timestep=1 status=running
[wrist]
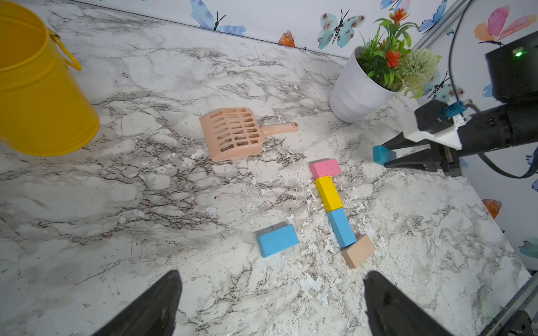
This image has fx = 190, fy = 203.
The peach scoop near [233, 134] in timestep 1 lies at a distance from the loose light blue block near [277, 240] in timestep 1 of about 17.3 centimeters.
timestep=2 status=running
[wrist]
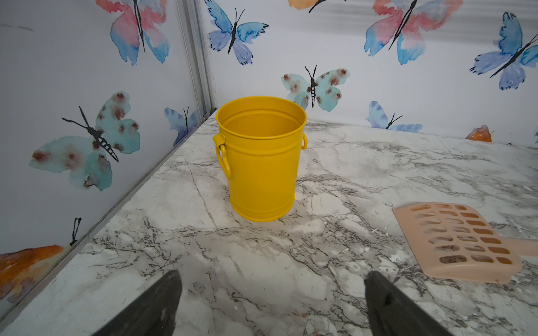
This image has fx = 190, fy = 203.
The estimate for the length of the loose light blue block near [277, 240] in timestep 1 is 6.0 centimeters.
